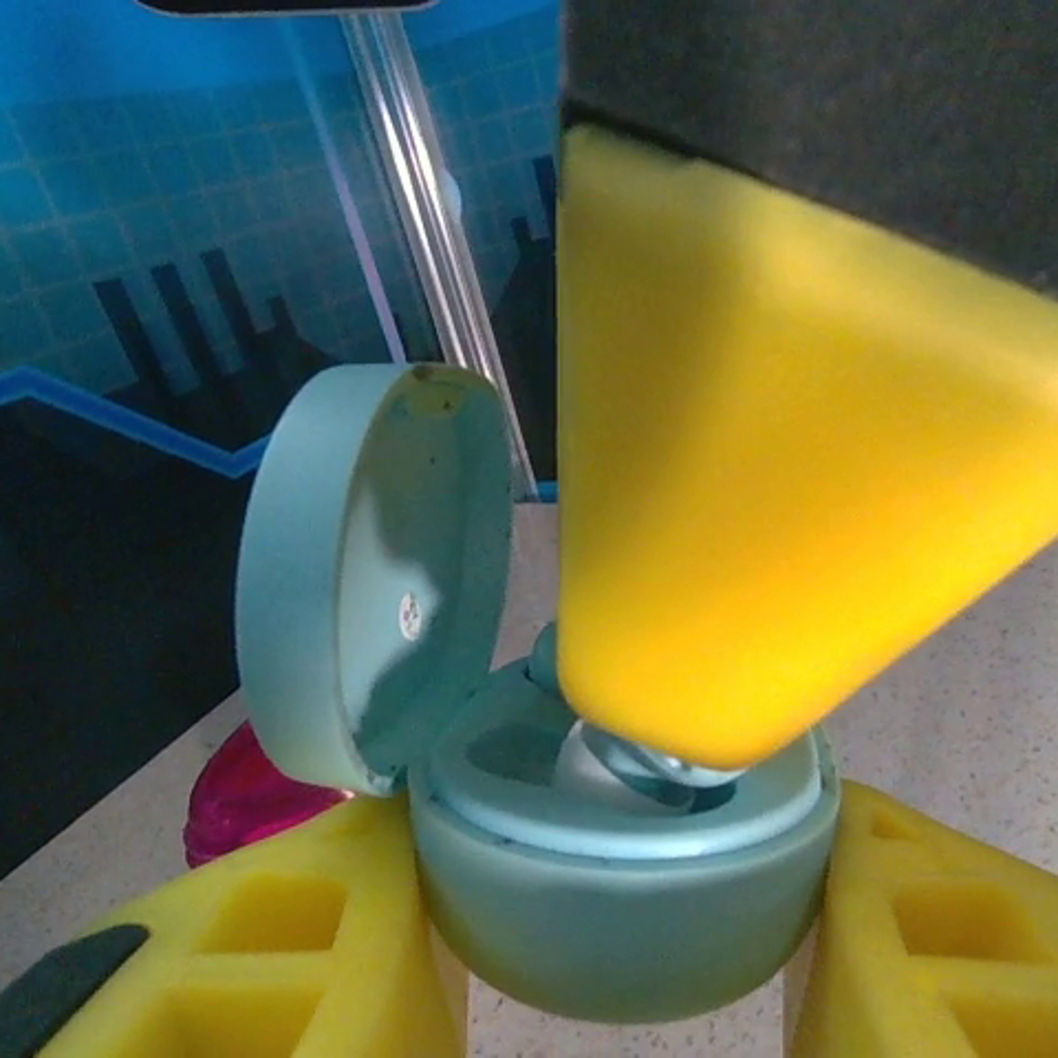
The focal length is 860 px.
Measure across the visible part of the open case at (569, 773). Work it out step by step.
Physical span ≈ 5.5 cm
Edge pixels: (268, 453), (764, 979)
Span in pixels = sqrt((764 - 268)^2 + (979 - 453)^2) = 723 px
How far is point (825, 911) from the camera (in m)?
0.074
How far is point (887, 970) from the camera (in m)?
0.063
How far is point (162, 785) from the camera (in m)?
0.546
